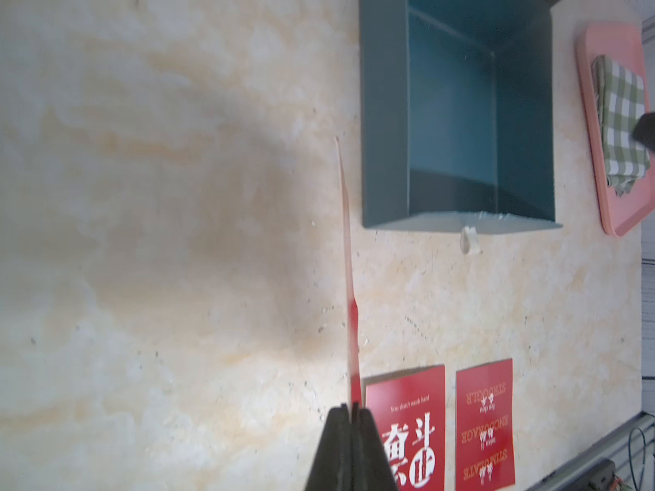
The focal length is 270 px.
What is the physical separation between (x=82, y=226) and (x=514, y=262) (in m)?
0.395

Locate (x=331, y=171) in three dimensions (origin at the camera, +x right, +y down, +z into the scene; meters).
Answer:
(0.004, -0.055, 0.223)

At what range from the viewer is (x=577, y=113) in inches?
15.71

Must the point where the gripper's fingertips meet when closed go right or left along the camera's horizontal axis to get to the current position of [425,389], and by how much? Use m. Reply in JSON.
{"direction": "right", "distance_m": 0.088}

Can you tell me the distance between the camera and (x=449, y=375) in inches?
10.60

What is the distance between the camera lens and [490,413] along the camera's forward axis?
29.2 cm

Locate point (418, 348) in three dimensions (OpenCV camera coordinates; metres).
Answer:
(0.086, 0.092, 0.253)

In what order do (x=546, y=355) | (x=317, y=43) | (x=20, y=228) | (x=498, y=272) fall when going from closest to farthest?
1. (x=20, y=228)
2. (x=317, y=43)
3. (x=498, y=272)
4. (x=546, y=355)

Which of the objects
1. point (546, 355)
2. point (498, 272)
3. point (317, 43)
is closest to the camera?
point (317, 43)

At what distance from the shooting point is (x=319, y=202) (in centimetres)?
21.7

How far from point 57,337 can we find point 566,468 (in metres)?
0.567

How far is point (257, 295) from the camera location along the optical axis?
0.193 metres

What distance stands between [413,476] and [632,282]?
54.2 cm

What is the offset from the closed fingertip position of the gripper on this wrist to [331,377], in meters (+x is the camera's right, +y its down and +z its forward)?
(-0.001, 0.043, 0.121)

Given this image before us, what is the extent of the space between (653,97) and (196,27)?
2.619ft

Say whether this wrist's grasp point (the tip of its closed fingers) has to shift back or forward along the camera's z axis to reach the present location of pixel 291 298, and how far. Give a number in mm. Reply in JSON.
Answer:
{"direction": "forward", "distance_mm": 110}

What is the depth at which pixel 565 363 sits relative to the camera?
0.364 m

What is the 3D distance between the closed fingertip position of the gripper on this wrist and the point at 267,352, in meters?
0.112

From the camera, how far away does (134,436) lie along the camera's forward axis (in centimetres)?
15.9

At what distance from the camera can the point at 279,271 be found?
0.657ft

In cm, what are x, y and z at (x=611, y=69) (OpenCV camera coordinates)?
(43.1, -25.1, 40.8)

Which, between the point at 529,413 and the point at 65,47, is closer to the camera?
the point at 65,47

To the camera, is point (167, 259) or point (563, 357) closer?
point (167, 259)

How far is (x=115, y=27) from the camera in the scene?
16.8 cm

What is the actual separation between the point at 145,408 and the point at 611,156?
642 mm
